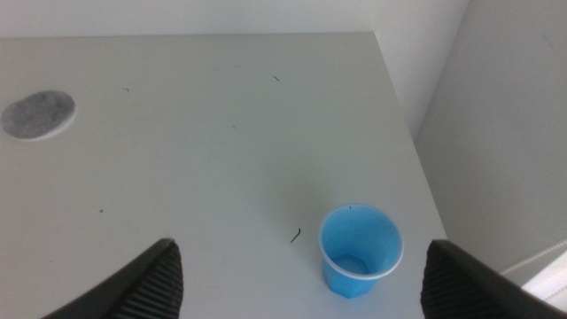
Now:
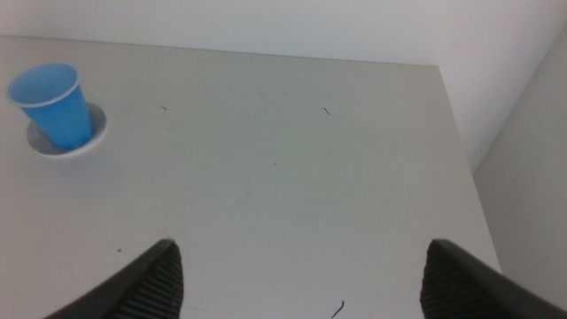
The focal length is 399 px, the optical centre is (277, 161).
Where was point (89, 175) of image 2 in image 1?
[65, 153]
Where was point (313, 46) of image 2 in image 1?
[259, 23]
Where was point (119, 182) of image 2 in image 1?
[93, 156]
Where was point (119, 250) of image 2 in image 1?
[101, 210]
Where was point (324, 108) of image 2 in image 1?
[274, 76]
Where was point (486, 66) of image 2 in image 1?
[415, 28]
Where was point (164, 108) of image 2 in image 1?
[127, 89]
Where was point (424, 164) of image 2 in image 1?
[363, 115]
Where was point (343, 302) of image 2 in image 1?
[299, 230]
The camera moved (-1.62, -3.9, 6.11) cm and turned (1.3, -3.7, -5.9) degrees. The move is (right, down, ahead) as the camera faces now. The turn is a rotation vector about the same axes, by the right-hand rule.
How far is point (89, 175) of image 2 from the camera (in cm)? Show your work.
Same point in image 1: (65, 153)
Lens distortion: small
Corrected for the turn = (65, 153) rotated by (-1.3, 3.7, 5.9) degrees = (98, 142)
Shift in y = 142 − 175 = -33 px
Pixels from centre = 142 − 161 = -19 px
Depth = (focal length × move down − pixels from centre × move ahead) / shift = (399 × (-3.9) − (-19) × 6.11) / (-33) = (-1556.1 − (-116.09)) / (-33) = -1440.01 / (-33) = 43.6 cm
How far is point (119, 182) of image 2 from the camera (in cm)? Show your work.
Same point in image 1: (93, 156)
Lens distortion: small
Corrected for the turn = (93, 156) rotated by (-1.3, 3.7, 5.9) degrees = (124, 148)
Shift in y = 148 − 182 = -34 px
Pixels from centre = 148 − 161 = -13 px
Depth = (focal length × move down − pixels from centre × move ahead) / shift = (399 × (-3.9) − (-13) × 6.11) / (-34) = (-1556.1 − (-79.43)) / (-34) = -1476.67 / (-34) = 43.4 cm
